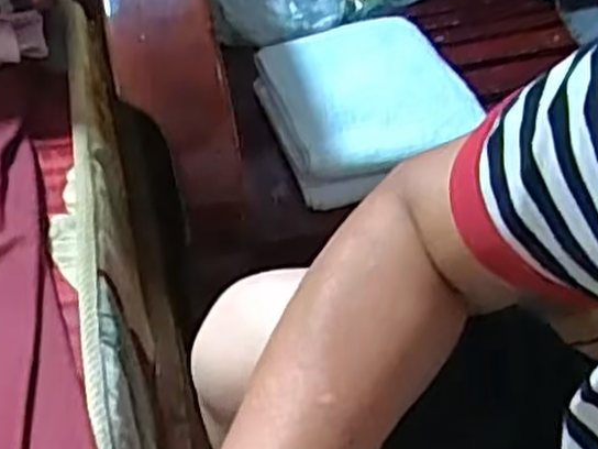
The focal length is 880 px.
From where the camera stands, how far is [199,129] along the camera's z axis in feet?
1.91

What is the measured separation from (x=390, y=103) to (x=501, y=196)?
1.233 feet

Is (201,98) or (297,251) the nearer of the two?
(201,98)

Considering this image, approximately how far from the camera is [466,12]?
91.9cm

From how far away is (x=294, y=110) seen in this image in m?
0.74

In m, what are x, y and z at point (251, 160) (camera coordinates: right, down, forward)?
(-0.047, -0.062, 0.853)

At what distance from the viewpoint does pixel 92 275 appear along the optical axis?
578 millimetres

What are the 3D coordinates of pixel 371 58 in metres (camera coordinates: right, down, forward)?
(0.063, -0.144, 0.776)

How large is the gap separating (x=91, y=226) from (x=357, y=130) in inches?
9.58

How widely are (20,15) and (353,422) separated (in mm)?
443

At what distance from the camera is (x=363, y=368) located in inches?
15.78

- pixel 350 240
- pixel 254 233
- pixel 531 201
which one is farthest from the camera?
pixel 254 233

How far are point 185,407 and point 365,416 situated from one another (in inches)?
11.90

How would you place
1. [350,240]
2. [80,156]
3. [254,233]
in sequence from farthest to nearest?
[254,233] → [80,156] → [350,240]

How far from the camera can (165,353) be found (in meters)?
0.71

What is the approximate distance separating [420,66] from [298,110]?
0.12 meters

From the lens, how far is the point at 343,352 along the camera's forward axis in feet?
1.33

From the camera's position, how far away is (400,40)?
0.79 metres

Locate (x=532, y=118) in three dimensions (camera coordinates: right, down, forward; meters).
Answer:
(0.096, -0.044, 0.369)

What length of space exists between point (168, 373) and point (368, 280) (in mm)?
319

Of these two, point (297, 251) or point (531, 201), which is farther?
point (297, 251)

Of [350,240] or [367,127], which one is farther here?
[367,127]

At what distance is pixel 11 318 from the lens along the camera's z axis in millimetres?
538
